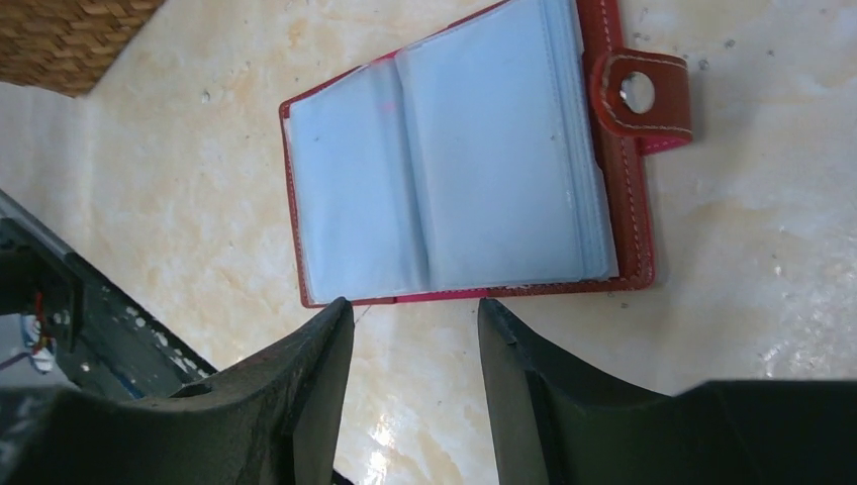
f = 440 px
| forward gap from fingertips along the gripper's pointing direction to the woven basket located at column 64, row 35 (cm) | 20.3 |
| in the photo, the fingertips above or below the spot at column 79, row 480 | above |
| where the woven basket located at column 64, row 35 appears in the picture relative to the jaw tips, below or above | above |
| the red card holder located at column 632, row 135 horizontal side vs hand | right |
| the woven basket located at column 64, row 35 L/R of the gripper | left |
